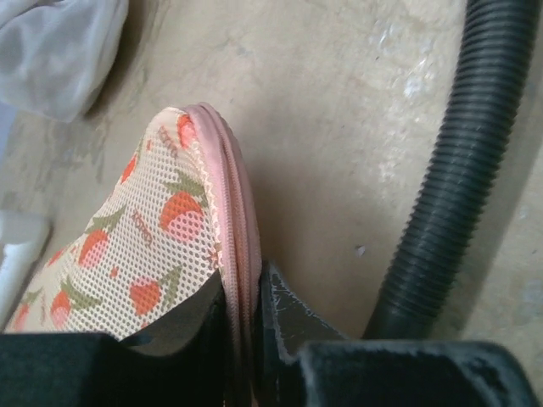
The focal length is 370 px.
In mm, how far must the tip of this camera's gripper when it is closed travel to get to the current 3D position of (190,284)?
29

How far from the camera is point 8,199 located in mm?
498

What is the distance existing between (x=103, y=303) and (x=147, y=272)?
3.6 centimetres

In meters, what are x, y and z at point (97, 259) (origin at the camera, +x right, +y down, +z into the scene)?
(-0.096, 0.031, 0.199)

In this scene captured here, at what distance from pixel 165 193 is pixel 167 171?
0.40 inches

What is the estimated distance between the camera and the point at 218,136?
14.0cm

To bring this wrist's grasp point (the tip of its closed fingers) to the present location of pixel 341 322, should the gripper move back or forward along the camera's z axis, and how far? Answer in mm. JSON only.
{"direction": "forward", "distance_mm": 25}

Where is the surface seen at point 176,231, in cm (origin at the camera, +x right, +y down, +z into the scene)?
(-4.2, 1.3, 16.2)

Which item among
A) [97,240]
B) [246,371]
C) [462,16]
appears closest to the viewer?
[246,371]

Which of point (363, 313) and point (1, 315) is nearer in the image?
point (363, 313)

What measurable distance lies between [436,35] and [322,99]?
6.3cm

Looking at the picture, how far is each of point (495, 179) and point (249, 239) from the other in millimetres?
101

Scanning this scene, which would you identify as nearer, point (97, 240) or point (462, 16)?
point (462, 16)

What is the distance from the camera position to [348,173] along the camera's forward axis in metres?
0.186

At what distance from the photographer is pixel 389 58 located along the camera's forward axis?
7.23 inches

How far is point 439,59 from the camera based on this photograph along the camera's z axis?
168mm

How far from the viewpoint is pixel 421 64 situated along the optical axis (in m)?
0.173

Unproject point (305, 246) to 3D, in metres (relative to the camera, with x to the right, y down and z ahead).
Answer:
(0.018, 0.023, 0.193)

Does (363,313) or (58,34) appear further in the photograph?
(58,34)

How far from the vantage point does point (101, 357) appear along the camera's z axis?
3.5cm

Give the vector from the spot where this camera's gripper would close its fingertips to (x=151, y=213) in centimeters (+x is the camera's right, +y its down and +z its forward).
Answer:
(-4.9, -2.2, 2.7)

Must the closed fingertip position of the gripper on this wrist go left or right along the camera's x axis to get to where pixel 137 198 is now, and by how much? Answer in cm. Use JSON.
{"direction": "left", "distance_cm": 6.0}

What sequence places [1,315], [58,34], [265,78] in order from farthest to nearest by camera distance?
[1,315], [58,34], [265,78]

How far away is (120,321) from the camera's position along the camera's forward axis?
17.8 centimetres

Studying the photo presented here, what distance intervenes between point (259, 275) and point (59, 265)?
0.554ft

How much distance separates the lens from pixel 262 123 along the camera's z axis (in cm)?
22.9

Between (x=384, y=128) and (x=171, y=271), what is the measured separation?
0.398 ft
